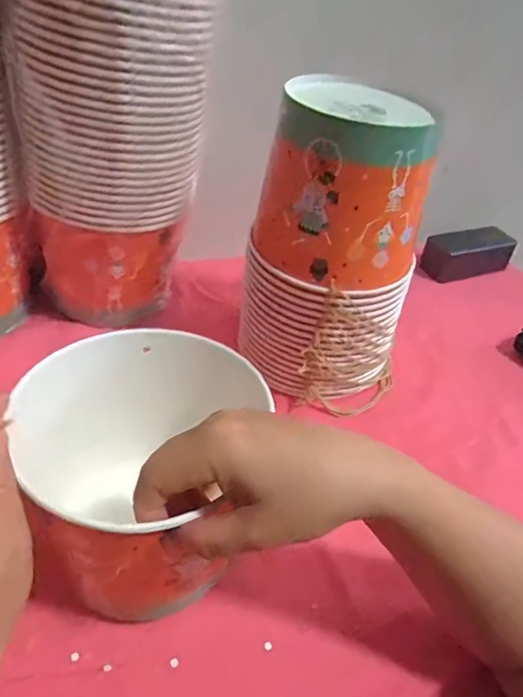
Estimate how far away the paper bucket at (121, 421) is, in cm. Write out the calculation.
Edge pixels: (139, 329), (139, 621)
Actual size ~ 21.3 cm
Size in pixels = 621 - 329 = 292 px
Focal length ~ 510 px
Depth = focal length * actual size / size in pixels = 510 * 21.3 / 292 = 37.2 cm
